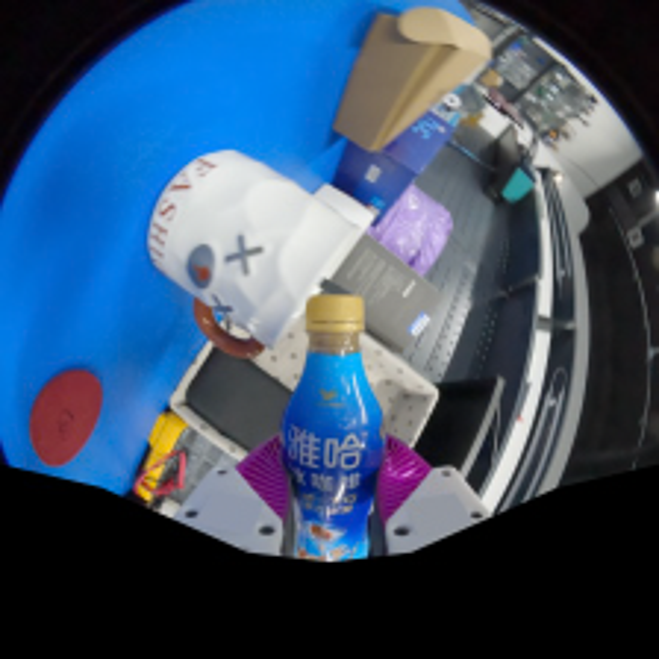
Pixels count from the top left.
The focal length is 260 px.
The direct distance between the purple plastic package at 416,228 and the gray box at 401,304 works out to 16.6 cm.
